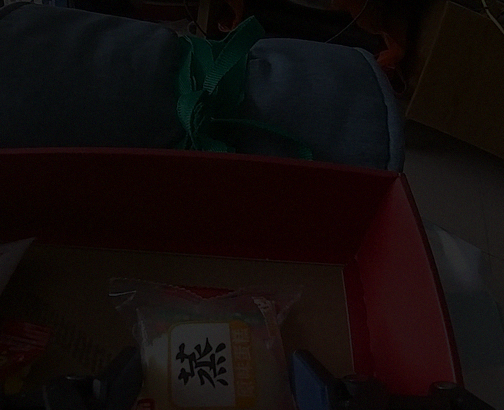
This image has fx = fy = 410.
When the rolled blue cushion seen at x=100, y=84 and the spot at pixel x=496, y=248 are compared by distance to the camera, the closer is the rolled blue cushion seen at x=100, y=84.
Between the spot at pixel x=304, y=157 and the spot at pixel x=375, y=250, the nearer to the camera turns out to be the spot at pixel x=375, y=250.
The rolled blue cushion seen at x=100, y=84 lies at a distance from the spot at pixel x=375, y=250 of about 19.7 centimeters.
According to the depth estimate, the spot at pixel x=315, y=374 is 10.5 centimeters from the camera.
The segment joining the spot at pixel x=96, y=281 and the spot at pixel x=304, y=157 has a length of 14.5 centimeters.
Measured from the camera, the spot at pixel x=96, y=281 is 21.4 centimeters away.
